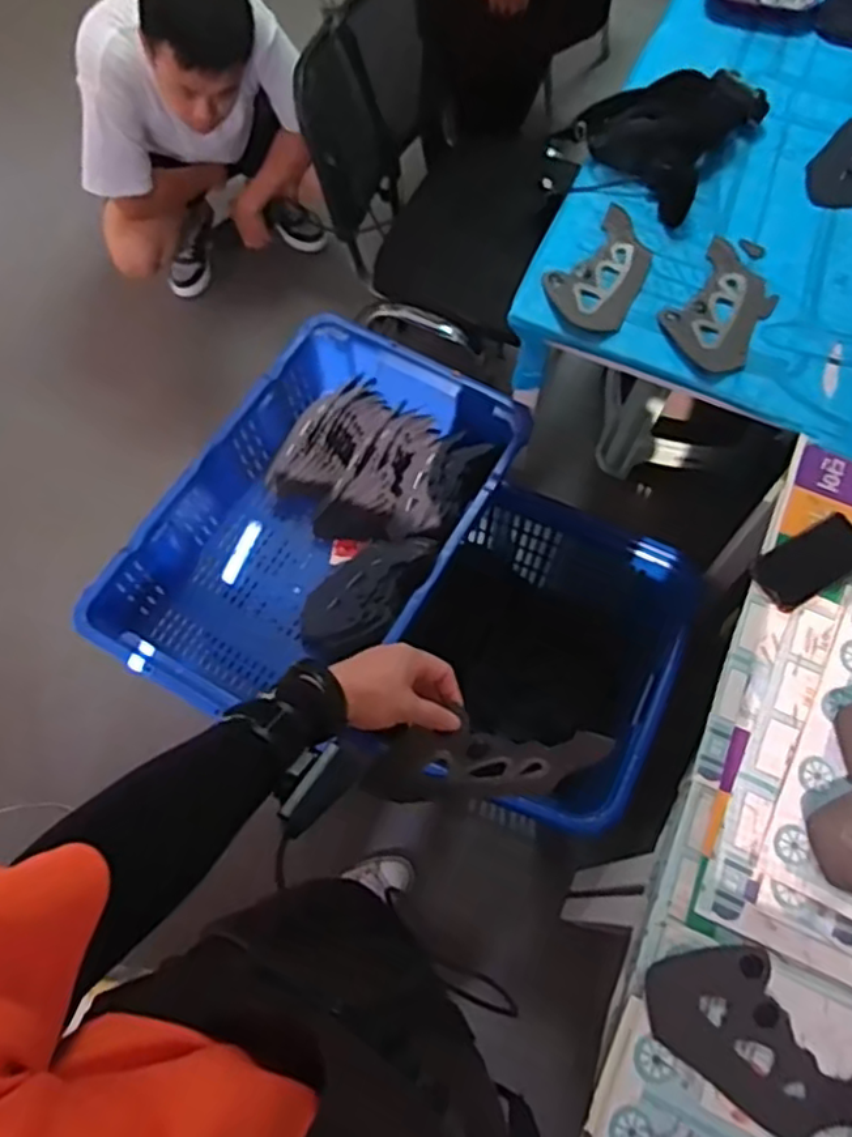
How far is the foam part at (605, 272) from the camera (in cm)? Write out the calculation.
Opposite edges: (632, 222), (550, 307)
Actual size ≈ 16.6 cm
Size in pixels = √((632 - 550)² + (307 - 222)²) = 118 px
Focal length ≈ 780 px
Distance from the camera = focal length × actual size / size in pixels = 780 × 16.6 / 118 = 109.7 cm
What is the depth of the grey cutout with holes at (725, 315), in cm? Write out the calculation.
Opposite edges: (750, 267), (684, 360)
Actual size ≈ 15.7 cm
Size in pixels = √((750 - 684)² + (360 - 267)²) = 114 px
Distance from the camera = focal length × actual size / size in pixels = 780 × 15.7 / 114 = 107.4 cm
